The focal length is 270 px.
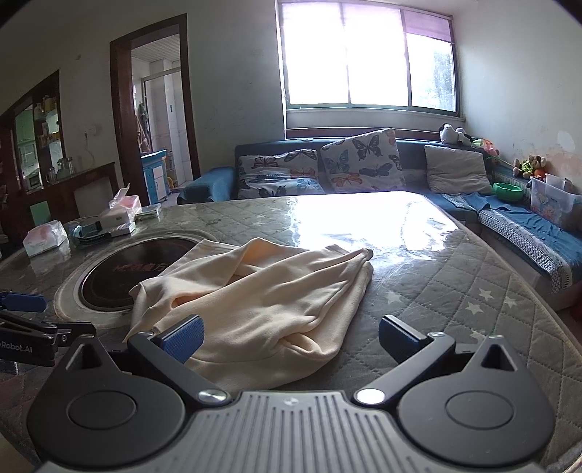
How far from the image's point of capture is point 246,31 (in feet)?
5.396

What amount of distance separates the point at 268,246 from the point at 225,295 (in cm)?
12.6

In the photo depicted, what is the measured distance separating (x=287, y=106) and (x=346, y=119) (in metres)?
0.643

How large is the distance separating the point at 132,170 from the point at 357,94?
2.473 metres

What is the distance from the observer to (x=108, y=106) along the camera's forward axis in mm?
1896

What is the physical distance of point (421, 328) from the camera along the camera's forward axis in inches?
9.40

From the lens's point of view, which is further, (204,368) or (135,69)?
(135,69)

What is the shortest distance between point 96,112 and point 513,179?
12.668ft

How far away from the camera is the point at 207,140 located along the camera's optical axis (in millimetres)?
2090

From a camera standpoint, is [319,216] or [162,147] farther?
[162,147]

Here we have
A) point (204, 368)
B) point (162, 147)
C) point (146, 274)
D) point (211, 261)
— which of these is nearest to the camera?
point (204, 368)

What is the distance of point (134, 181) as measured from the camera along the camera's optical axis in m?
2.342

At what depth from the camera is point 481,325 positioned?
22.7cm

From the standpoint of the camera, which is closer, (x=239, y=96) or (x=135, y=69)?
(x=239, y=96)

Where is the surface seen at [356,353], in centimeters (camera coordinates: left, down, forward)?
(-5.7, 8.9, 22.3)

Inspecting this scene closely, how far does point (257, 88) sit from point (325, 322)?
218.6 cm

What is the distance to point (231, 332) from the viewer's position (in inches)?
8.92

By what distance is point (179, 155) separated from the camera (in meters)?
4.221

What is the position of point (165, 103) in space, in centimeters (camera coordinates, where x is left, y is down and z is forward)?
(209.2, -246.6, 361.3)

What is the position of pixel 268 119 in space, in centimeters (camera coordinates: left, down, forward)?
(19.7, -109.2, 202.1)

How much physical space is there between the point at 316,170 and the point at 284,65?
4.815 feet

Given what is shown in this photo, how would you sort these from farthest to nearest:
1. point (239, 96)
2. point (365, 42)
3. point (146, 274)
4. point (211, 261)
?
point (365, 42)
point (239, 96)
point (146, 274)
point (211, 261)

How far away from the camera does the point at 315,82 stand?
2.465 meters
